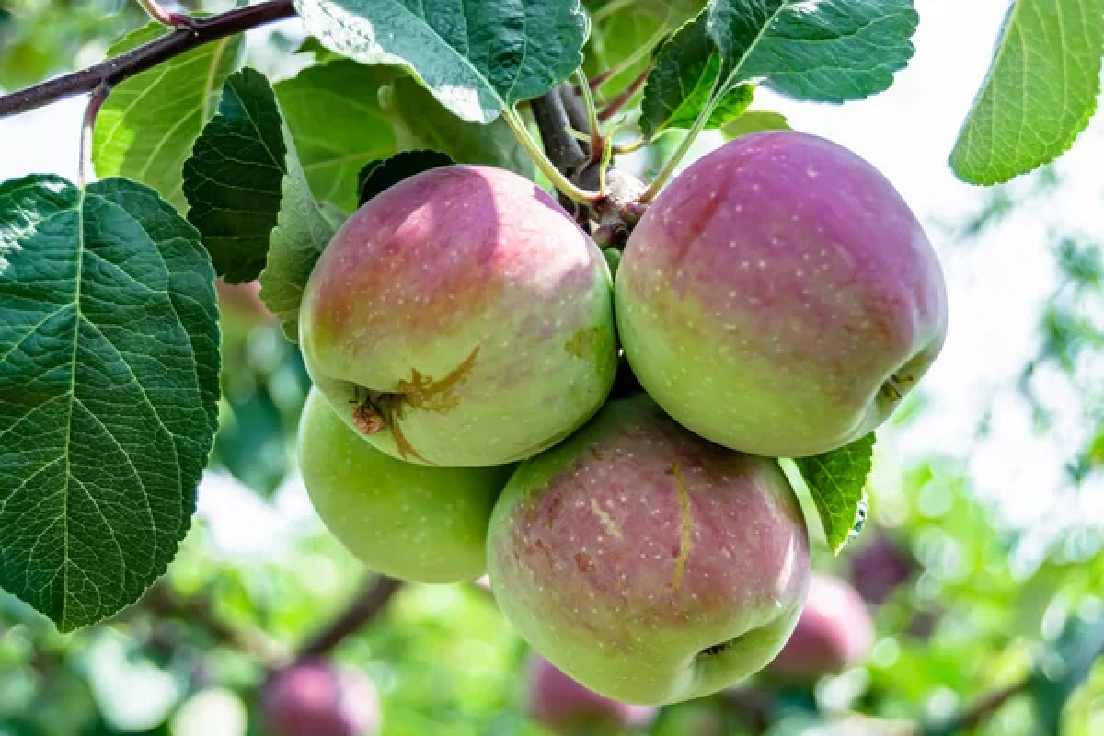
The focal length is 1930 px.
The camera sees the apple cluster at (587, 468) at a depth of 452 millimeters.
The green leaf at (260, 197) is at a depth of 484 millimeters.
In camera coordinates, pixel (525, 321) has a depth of 429 millimeters.
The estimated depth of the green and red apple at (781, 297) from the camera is 417 millimeters.
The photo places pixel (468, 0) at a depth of 457 millimeters.
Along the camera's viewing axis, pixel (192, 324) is 447 millimeters out.
